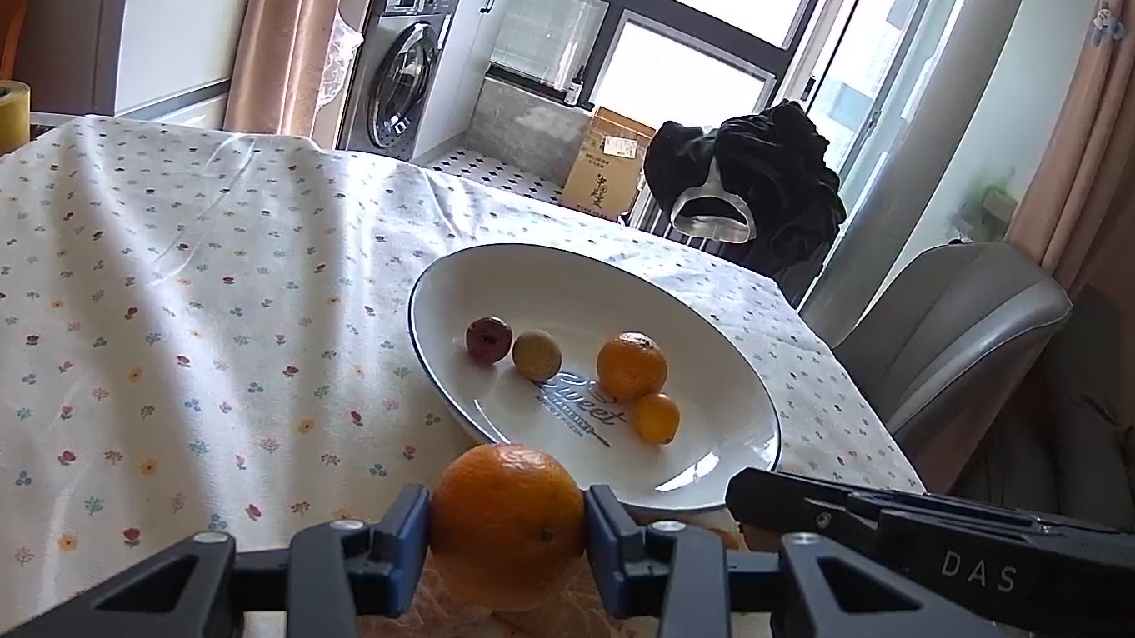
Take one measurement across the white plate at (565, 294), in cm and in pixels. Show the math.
Physical span ≈ 20.5 cm
Edges: (411, 292), (777, 457)
Span in the image = √((777 - 411)² + (457 - 292)²) = 401 px
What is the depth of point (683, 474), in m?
0.307
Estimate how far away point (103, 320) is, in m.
0.262
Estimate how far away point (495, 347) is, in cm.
32.3
